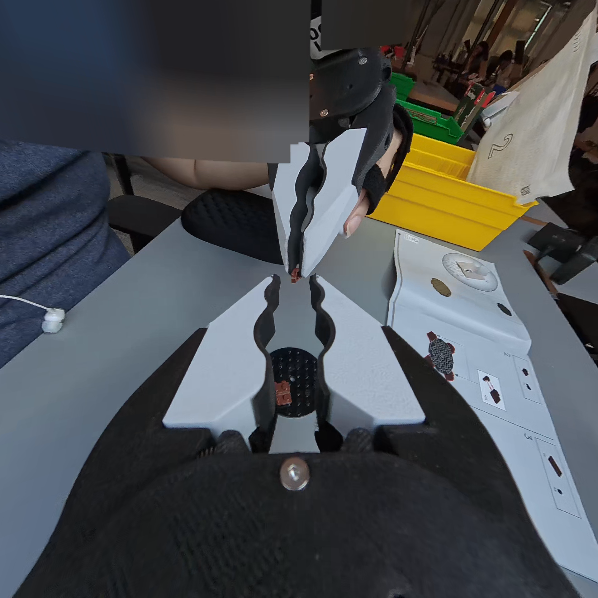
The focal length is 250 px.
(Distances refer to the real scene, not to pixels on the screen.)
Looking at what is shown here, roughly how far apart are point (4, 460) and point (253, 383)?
0.204 m

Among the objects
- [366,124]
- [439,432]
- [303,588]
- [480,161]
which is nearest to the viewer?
[303,588]

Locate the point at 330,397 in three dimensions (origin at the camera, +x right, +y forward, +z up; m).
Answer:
(0.009, 0.070, -0.028)

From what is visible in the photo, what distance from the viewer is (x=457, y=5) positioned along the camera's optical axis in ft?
14.544

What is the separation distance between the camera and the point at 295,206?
171mm

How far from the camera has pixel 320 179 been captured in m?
0.194

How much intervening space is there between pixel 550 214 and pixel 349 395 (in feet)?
2.981

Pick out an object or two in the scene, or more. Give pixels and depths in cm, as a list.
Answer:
- reddish-brown brick [282, 393]: 21.3 cm
- open instruction booklet [469, 339]: 30.2 cm
- round black studded plate [299, 372]: 23.1 cm

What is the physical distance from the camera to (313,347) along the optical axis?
254 mm

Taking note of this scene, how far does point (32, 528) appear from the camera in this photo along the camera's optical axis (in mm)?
140

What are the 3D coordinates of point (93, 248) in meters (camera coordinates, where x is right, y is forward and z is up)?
(-0.213, 0.260, 0.052)

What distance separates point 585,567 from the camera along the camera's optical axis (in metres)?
0.178

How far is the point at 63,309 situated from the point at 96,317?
0.024m

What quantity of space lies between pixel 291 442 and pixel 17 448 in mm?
178

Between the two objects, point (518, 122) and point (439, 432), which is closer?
point (439, 432)

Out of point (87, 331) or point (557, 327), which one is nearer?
point (87, 331)

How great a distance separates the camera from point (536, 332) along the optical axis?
1.104 ft

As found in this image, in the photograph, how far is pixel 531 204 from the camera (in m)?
0.372
